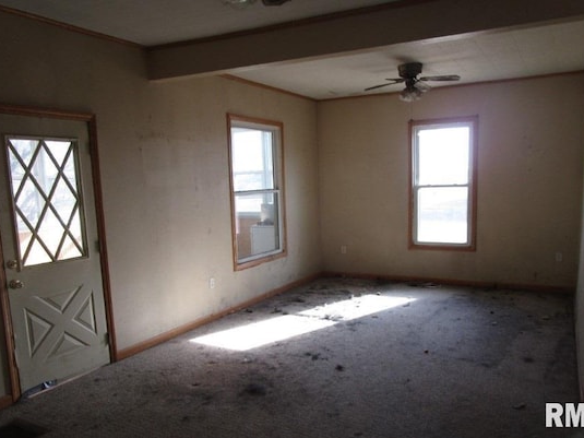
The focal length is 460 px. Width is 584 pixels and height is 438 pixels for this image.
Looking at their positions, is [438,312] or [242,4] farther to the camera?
[438,312]

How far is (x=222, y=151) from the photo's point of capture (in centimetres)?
494

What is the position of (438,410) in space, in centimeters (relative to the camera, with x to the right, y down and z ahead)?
(93, 121, 288)

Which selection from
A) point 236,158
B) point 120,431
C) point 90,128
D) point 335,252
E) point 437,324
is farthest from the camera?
point 335,252

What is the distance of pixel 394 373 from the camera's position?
344cm

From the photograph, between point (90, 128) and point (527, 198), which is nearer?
point (90, 128)

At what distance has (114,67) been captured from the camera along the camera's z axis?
150 inches

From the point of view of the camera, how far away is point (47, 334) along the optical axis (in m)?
3.36

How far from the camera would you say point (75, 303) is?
11.7 ft

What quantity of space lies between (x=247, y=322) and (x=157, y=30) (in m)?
2.86

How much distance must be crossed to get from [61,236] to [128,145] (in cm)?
95

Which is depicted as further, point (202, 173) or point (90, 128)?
point (202, 173)

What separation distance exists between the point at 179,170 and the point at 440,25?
104 inches

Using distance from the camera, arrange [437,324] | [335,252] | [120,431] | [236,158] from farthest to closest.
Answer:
[335,252] → [236,158] → [437,324] → [120,431]

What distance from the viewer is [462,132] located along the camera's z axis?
232 inches

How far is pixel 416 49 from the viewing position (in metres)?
4.08

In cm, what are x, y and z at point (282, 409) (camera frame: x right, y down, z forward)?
(-6, 123, 297)

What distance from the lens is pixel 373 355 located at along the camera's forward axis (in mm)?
3783

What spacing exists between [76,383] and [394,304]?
131 inches

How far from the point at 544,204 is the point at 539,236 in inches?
15.4

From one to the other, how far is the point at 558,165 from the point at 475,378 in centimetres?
330

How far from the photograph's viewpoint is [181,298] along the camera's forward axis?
4.50 m

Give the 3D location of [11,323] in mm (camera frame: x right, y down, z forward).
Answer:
(-1898, 709, 3136)
